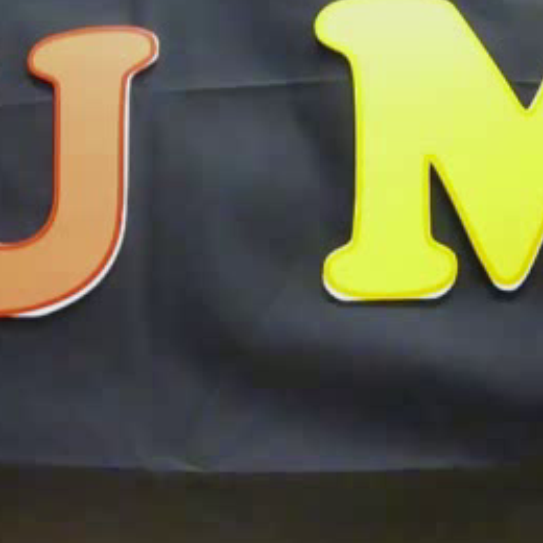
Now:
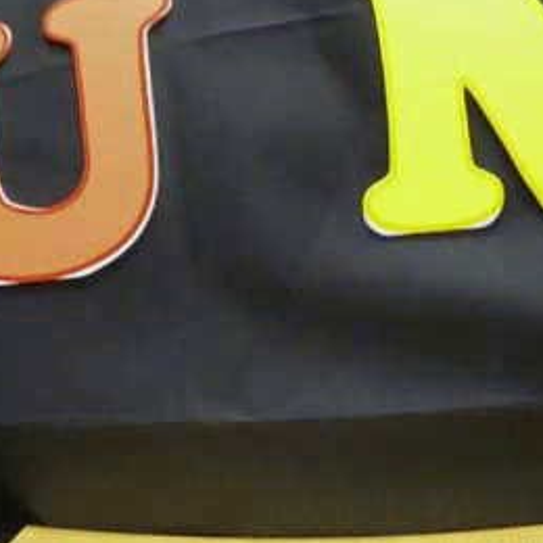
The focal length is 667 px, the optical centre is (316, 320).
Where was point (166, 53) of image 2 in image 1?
[146, 102]
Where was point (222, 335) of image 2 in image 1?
[171, 384]
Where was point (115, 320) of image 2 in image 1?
[66, 362]
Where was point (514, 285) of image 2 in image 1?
[459, 354]
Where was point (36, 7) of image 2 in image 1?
[23, 41]
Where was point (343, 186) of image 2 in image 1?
[305, 249]
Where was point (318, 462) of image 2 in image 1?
[255, 515]
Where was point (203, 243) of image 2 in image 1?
[163, 293]
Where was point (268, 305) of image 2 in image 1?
[220, 358]
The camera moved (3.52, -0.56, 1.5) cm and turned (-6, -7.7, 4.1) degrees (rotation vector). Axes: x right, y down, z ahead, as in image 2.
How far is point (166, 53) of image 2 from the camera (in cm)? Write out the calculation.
Match in image 1: (146, 102)
Lens distortion: too large to triangulate
Estimated depth ≈ 50.4 cm
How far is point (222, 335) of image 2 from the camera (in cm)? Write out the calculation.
Match in image 1: (171, 384)
Lens distortion: too large to triangulate
Estimated depth ≈ 56.3 cm
